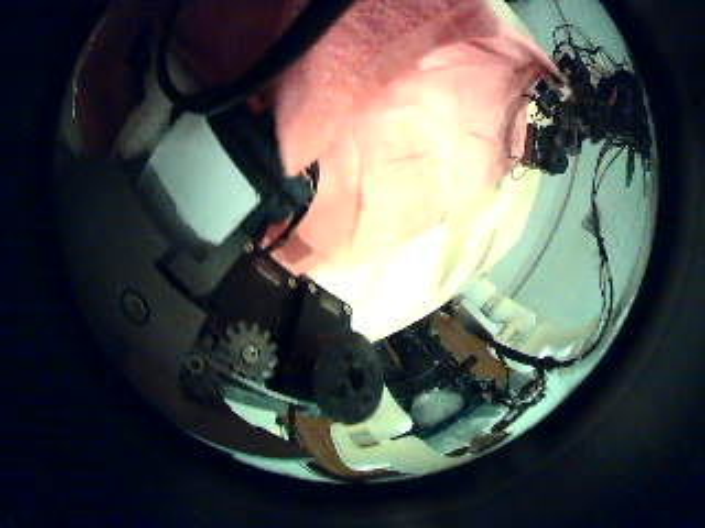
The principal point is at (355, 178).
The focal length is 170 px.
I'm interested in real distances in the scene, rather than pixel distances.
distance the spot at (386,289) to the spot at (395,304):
2.9 in.
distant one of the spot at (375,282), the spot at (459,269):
The spot at (459,269).
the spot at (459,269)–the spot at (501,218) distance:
6.3 in.
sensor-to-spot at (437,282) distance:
11.0 in.
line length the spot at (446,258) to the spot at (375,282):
5.6 in.
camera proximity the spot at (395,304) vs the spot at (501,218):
The spot at (395,304).
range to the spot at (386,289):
8.6 in.
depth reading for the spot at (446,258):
10.0 in.
